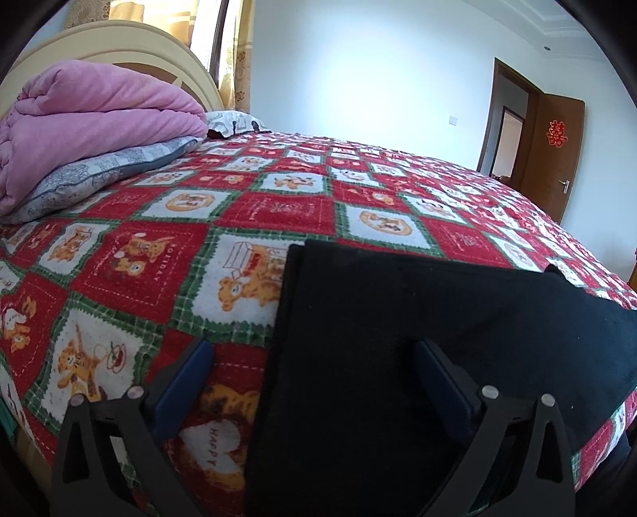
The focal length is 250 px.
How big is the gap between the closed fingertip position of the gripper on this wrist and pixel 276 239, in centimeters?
7.6

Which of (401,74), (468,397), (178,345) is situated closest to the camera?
(468,397)

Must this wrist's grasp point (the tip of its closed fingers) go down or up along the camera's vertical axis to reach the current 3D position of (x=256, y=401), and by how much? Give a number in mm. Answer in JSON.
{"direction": "down", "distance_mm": 19}

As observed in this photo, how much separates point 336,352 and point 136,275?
5.23 inches

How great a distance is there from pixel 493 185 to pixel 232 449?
131.8 cm

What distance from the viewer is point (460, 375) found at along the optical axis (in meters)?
0.071

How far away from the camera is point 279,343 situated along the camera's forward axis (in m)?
0.100

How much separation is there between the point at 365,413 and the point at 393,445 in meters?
0.018

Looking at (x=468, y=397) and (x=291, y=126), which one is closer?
(x=468, y=397)

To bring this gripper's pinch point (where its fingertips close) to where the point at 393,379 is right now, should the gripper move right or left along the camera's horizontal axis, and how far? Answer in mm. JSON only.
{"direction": "right", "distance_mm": 35}

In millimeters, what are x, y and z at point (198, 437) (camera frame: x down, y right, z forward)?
(67, -45, 74)

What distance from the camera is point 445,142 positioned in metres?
1.950

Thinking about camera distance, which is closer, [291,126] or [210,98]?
[210,98]

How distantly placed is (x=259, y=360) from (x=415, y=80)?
2.601 m

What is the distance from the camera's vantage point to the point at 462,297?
0.404ft

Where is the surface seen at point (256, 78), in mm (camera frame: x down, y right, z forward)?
(-1785, -495, 1685)

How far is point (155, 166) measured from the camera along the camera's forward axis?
0.364 metres

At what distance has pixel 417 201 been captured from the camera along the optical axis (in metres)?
0.313

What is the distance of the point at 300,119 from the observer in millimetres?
1939

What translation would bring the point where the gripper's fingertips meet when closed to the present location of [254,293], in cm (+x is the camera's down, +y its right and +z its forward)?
(-2.3, -3.0, 0.0)

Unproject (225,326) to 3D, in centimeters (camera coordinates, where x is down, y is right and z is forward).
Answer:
(2.7, -4.2, 11.4)

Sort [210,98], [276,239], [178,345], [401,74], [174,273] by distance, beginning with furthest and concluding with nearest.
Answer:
[401,74], [210,98], [276,239], [174,273], [178,345]

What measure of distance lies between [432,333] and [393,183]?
383 millimetres

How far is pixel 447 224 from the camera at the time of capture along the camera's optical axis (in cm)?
25.1

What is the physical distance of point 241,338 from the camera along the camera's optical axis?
0.110 m

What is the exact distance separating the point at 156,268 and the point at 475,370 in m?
0.196
